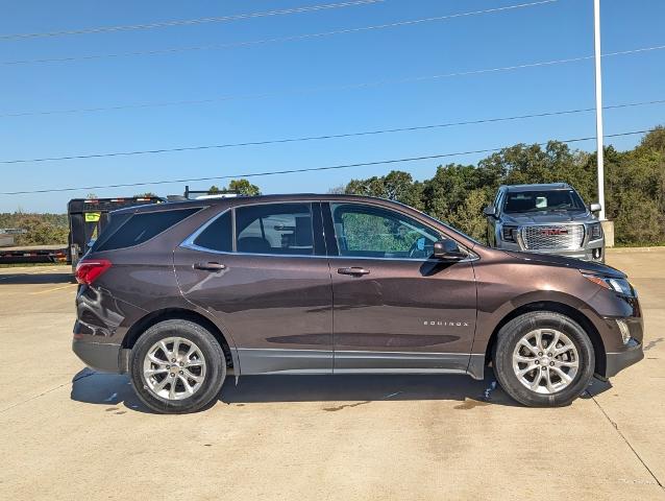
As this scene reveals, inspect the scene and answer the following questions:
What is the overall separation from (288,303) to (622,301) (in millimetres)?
2780

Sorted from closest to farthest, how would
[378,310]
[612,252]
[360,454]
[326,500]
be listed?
[326,500], [360,454], [378,310], [612,252]

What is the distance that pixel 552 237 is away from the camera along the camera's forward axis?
10.5 m

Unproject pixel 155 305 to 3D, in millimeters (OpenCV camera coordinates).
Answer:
(-1476, 457, 4871)

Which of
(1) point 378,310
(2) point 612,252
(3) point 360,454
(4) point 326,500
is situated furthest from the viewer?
(2) point 612,252

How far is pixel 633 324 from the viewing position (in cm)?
484

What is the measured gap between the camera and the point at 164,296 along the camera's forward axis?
4.86m

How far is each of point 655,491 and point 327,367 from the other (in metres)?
2.46

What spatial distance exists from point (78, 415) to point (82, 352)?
1.82 feet

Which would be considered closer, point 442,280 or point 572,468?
point 572,468

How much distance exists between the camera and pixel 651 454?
3.84m

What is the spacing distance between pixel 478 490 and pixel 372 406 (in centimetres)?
167

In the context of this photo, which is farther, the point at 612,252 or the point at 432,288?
the point at 612,252

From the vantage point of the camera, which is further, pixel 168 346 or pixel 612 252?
pixel 612 252

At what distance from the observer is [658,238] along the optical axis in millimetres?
24156

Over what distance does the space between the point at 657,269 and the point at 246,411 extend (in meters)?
13.1

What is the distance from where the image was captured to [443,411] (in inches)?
189

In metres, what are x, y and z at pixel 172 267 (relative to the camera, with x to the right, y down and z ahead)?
(-1.35, 0.14, 4.91)

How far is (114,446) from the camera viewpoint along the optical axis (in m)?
4.30

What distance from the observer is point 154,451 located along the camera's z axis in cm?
417

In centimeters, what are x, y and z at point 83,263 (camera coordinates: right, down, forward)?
(-213, 11, 501)

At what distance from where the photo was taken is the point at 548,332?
4.79 m

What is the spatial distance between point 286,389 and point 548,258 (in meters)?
2.69
